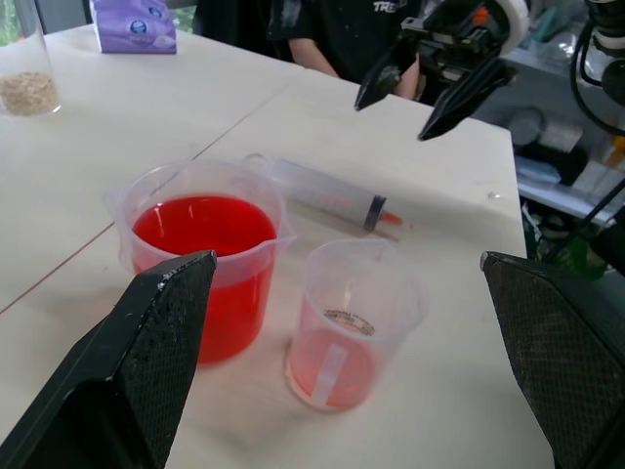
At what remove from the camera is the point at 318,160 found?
1.536ft

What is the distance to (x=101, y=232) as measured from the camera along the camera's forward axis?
0.321 metres

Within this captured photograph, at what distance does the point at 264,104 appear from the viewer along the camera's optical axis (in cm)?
56.8

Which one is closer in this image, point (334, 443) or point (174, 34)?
point (334, 443)

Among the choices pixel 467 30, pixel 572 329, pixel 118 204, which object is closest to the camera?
pixel 572 329

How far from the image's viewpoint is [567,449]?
0.067m

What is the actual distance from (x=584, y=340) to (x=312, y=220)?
319mm

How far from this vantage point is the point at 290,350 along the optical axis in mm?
267

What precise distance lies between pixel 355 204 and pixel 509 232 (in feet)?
0.609

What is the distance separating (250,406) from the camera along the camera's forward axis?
0.768ft

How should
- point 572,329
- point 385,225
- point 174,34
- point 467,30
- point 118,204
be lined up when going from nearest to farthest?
point 572,329, point 118,204, point 467,30, point 385,225, point 174,34

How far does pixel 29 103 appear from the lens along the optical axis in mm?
432

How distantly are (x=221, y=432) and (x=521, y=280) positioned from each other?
0.198m

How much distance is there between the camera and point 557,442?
7.0cm

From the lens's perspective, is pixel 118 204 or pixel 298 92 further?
pixel 298 92

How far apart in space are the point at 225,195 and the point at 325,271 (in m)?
0.084

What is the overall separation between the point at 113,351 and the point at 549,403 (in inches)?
3.07

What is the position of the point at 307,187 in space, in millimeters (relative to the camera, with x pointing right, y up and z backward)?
(-7, 51, -399)

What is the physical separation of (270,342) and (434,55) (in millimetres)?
252

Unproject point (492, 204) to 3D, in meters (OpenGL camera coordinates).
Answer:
(0.219, 0.038, -0.469)

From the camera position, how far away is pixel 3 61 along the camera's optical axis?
39.0cm

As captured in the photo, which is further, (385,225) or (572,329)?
(385,225)

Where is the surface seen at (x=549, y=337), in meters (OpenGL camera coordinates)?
(0.045, -0.019, -0.073)
